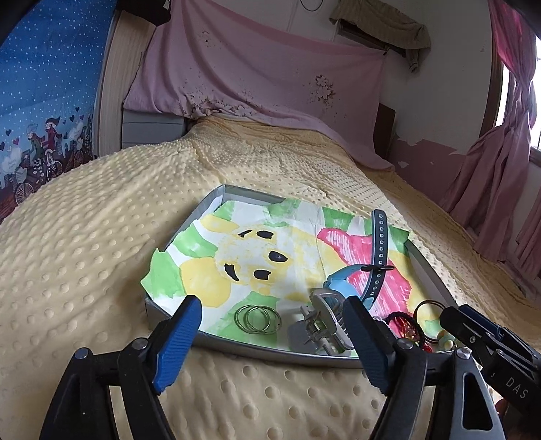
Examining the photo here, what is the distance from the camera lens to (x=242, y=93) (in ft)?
3.862

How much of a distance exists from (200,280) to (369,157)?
1.430m

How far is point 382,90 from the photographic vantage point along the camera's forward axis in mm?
1391

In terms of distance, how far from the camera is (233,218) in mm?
304

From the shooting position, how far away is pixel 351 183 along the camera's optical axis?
26.16 inches

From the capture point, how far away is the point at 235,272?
0.217 m

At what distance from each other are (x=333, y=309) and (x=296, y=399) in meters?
0.075

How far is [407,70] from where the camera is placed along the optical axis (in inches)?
50.19

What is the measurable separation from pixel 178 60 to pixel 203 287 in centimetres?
144.5

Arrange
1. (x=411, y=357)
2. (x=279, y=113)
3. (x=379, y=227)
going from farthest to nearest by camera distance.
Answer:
(x=279, y=113) → (x=379, y=227) → (x=411, y=357)

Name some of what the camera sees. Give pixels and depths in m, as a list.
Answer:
- tray (203,205): 0.270 m
- yellow dotted blanket (95,241): 0.184 m

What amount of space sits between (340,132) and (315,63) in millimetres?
560

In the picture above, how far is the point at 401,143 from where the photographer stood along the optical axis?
4.766 feet

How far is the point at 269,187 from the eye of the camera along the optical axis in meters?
0.459

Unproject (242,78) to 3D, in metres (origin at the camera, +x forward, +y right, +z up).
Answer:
(1.211, -0.180, 0.907)

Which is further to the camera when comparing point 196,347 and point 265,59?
point 265,59

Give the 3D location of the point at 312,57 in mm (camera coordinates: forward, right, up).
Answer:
(1282, 295, 1177)

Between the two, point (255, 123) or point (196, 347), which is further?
point (255, 123)
